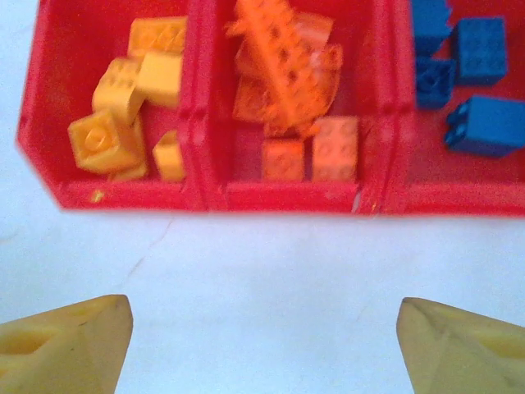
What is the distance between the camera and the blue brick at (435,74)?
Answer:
~0.243 m
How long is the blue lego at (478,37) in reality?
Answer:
~0.050 m
